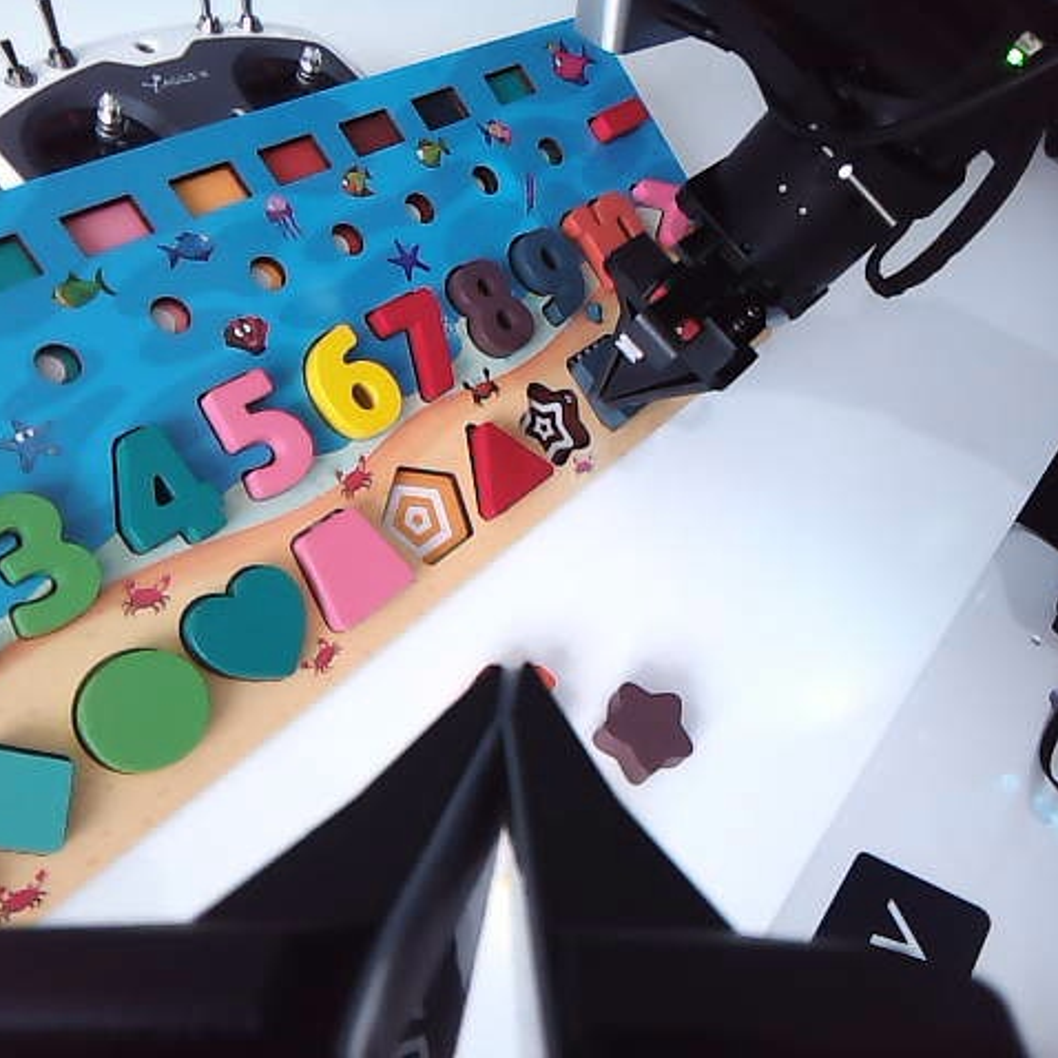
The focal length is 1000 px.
Let's figure out how wide the star cut-out at [642, 735] is. Reply in plain English.
=> A grasp on the star cut-out at [642, 735] requires a jaw opening of about 0.034 m.
Estimate the camera's range to the star cut-out at [642, 735]. Reply in plain English.
=> The depth of the star cut-out at [642, 735] is 0.367 m.
From this vantage point, how far off is the red triangle at [510, 470]? Reply in plain English.
=> From the lens, the red triangle at [510, 470] is about 0.403 m away.
